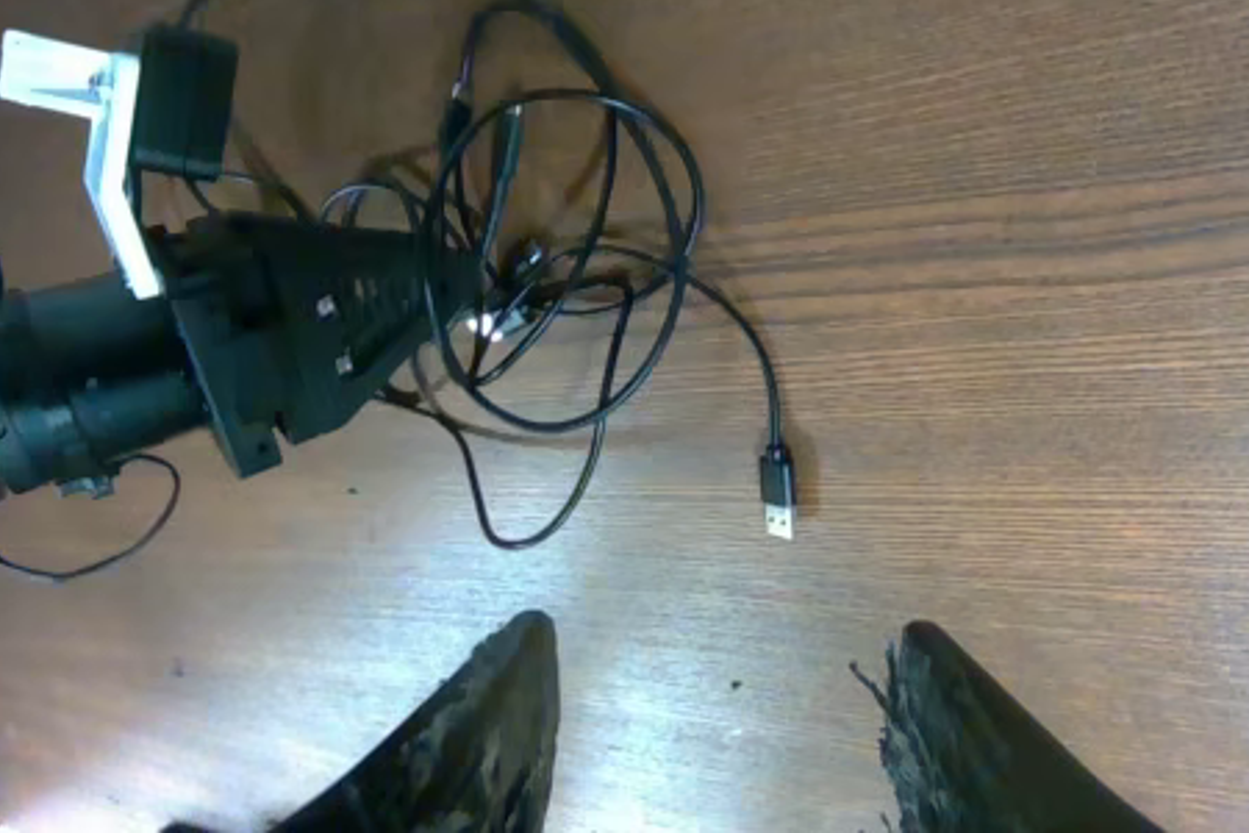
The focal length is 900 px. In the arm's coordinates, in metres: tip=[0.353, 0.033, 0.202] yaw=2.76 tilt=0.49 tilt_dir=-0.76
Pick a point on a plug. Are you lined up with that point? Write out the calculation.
Plug: at (775, 462)
Going straight down, the gripper lands at: (1041, 292)
Offset right in the picture ~ -0.087 m
Offset up in the picture ~ -0.071 m
Picture right, in the arm's axes = (cos(yaw), sin(yaw)) = (cos(2.76), sin(2.76)) = (-0.928, 0.372)
Picture up, in the arm's axes = (-sin(yaw), cos(yaw)) = (-0.372, -0.928)
Move = offset right * picture right + offset up * picture up = -0.087 * (-0.928, 0.372) + (-0.071) * (-0.372, -0.928) = (0.107, 0.034) m
New position = tip + move = (0.353, 0.033) + (0.107, 0.034) = (0.460, 0.067) m
Length of the move = sqrt(0.107**2 + 0.034**2) = 0.112 m
Lined up (within 0.02 m)? 0.112 >= 0.02, so no
